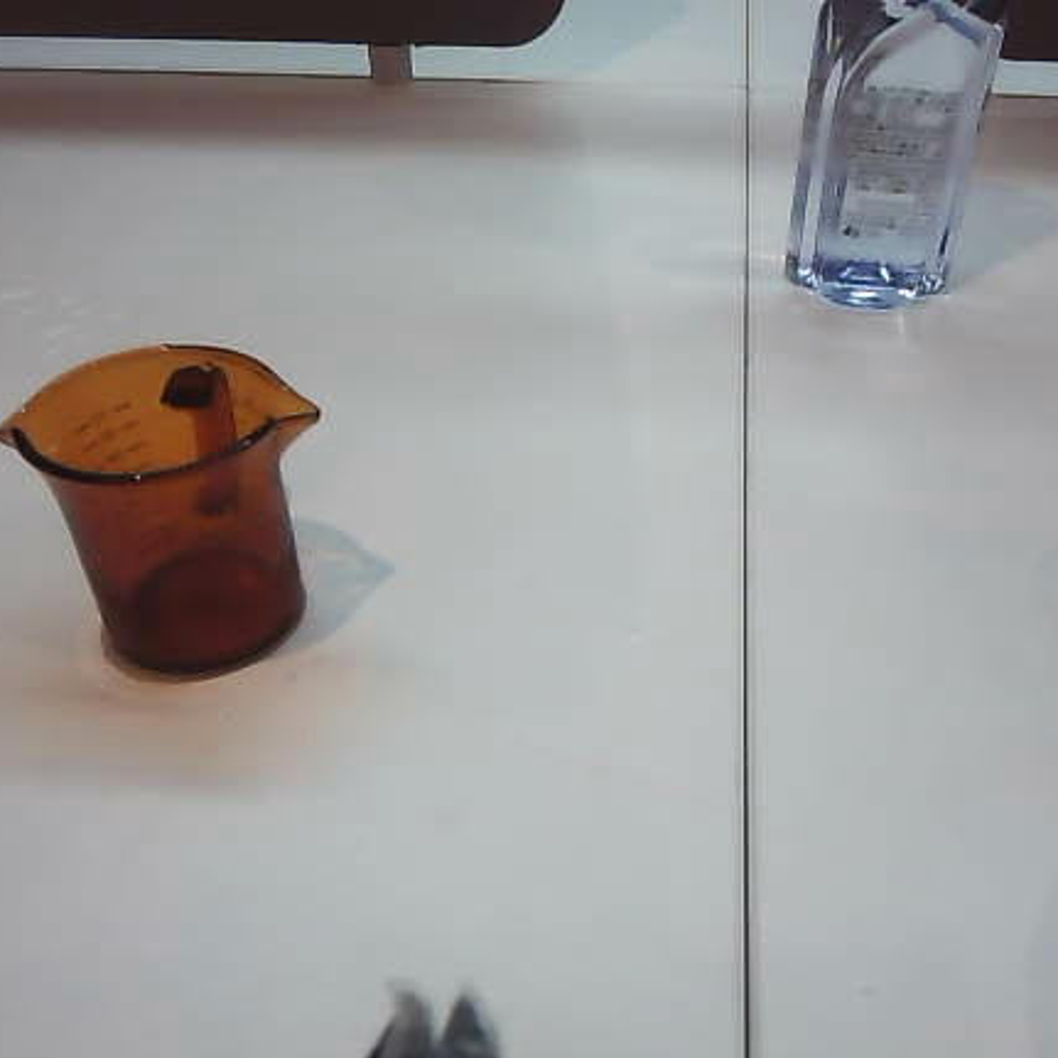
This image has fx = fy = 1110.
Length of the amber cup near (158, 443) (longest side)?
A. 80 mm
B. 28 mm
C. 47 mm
A. 80 mm
